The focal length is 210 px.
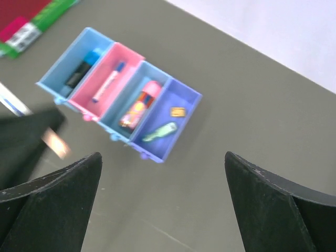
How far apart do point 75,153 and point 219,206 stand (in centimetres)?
34.7

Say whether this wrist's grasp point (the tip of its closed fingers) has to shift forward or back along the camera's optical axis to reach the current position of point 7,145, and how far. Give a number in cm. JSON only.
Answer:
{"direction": "forward", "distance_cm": 2.6}

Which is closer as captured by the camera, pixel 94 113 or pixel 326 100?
pixel 94 113

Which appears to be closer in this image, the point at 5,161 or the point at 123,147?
the point at 5,161

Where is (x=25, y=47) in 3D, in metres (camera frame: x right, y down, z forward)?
(-0.354, -0.199, 0.505)

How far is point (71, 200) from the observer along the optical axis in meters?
0.10

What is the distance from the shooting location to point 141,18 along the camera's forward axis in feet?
1.83

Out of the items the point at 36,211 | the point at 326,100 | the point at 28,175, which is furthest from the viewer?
the point at 326,100

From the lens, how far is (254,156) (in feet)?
1.63

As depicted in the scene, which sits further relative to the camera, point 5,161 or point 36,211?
point 5,161

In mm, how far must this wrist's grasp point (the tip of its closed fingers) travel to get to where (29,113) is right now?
136

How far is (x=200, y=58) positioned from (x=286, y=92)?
24.5cm

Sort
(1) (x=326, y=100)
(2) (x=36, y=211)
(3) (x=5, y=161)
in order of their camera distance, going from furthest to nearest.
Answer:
(1) (x=326, y=100) → (3) (x=5, y=161) → (2) (x=36, y=211)

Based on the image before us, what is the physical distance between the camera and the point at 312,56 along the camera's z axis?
1.603ft

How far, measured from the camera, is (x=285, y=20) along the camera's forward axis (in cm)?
44.7

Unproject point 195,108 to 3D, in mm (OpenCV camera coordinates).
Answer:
(68, -48, 511)

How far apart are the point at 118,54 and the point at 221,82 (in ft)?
0.87

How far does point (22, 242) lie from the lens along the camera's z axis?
0.220 ft

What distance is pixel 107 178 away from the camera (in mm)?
457

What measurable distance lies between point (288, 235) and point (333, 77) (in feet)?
1.96

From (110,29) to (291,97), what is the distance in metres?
0.51

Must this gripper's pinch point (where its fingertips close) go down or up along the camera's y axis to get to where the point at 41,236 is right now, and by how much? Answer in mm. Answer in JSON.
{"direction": "down", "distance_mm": 21}

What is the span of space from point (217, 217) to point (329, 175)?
0.30m

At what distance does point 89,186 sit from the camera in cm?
12.3

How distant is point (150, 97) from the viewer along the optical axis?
464 millimetres

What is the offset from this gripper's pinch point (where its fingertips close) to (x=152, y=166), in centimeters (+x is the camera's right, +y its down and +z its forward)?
(-3.2, 6.9, 32.2)

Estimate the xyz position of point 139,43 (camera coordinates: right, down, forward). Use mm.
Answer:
(-76, -222, 539)
